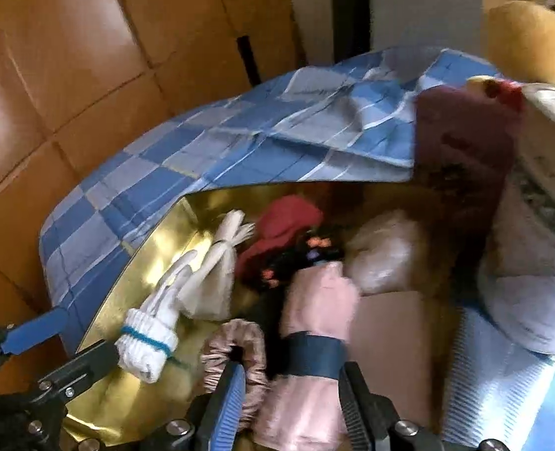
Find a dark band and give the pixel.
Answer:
[313, 339]

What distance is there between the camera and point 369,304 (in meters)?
0.197

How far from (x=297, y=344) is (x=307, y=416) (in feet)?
0.150

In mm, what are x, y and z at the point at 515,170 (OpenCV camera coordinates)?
(150, -45, 151)

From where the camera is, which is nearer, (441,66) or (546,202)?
(546,202)

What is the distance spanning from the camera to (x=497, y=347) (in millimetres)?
169

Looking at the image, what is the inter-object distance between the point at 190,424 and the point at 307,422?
94 mm

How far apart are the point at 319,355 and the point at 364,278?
0.064 metres

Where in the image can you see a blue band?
(149,340)

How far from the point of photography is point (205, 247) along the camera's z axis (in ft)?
1.141

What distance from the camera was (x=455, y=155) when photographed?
0.227 metres

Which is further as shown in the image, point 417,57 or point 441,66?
point 417,57

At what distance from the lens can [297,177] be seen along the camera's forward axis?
15.52 inches

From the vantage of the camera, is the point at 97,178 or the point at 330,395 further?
the point at 97,178

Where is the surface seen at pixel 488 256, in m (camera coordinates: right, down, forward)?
(0.164, 0.016, 0.196)

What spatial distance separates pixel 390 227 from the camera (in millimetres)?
226

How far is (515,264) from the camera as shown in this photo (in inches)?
6.07

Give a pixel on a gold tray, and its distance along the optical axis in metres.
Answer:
(120, 418), 0.202 metres

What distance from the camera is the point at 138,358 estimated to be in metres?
0.202

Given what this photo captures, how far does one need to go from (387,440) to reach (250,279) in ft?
0.635

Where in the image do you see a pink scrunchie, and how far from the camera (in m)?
(241, 340), 0.181 m
